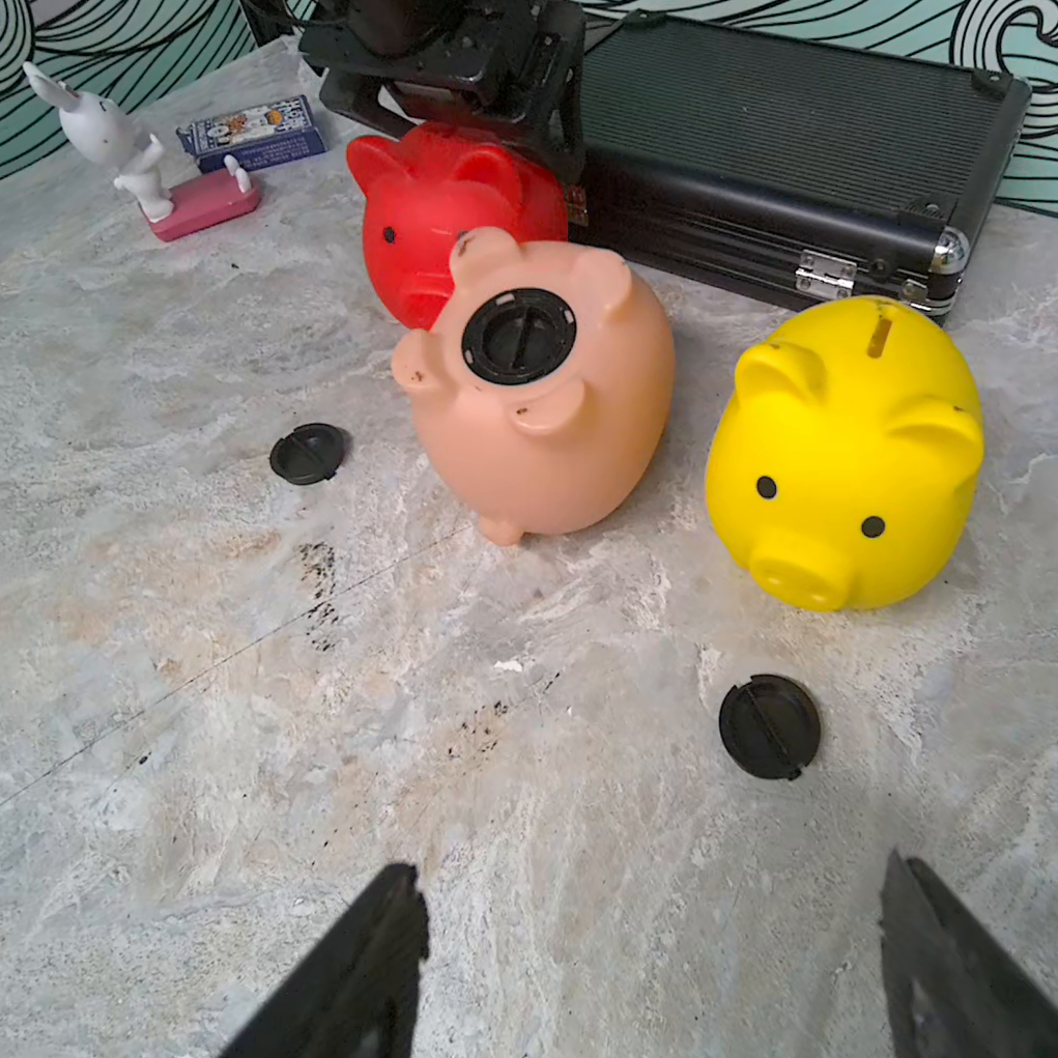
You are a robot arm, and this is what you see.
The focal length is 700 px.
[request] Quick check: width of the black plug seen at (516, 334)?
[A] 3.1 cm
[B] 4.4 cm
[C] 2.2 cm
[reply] B
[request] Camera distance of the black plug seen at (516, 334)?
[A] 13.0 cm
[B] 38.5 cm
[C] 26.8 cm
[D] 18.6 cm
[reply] C
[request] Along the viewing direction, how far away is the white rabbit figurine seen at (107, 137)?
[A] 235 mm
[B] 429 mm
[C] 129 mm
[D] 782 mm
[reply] B
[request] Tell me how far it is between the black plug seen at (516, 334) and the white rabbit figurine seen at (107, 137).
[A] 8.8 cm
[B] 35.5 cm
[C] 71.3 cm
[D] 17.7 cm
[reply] B
